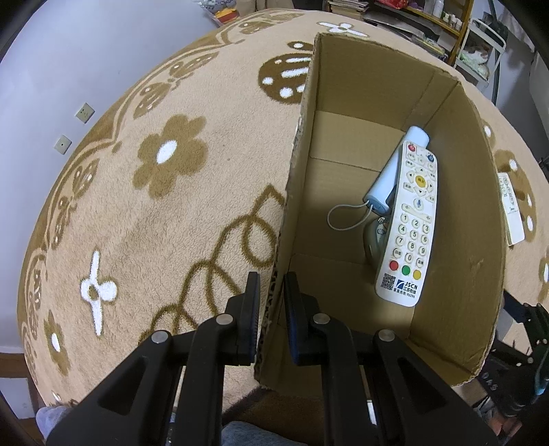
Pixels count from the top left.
If you measured from the camera, how much farther would the beige flowered carpet @ 137,192 be than the spot at pixel 307,242? A rough figure will do. Spell it out.

Four centimetres.

Find the distance between the white remote @ 410,226 and the camera. A rough figure will do. Spell it out.

Fourteen centimetres.

Depth-wise, which is further back, the spot at pixel 266,73 or the spot at pixel 220,320?

The spot at pixel 266,73.

Would you say the spot at pixel 401,226 is behind the spot at pixel 340,314, depth-wise, from the camera's view? True or false?

False.

What's the depth of the spot at pixel 94,203 in this frame? A rough figure will do. Spell it out.

Twenty-three centimetres.

From the viewpoint of this shot, is the spot at pixel 258,241 under 14 centimetres away? True or false?

False.

